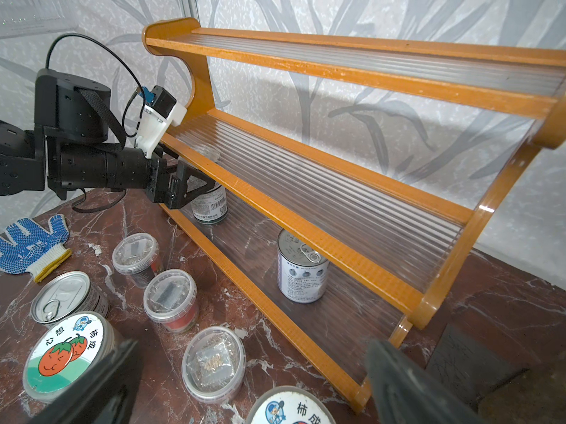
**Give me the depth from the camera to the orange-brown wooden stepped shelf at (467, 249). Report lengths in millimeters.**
220 millimeters

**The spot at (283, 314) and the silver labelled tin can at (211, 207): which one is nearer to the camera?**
The spot at (283, 314)

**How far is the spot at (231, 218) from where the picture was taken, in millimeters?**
493 millimeters

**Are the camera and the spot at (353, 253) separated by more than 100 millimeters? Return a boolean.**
True

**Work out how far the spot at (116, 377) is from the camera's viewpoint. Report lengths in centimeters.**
7.0 centimeters

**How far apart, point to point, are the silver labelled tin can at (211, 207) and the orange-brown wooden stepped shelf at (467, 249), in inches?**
14.3 inches

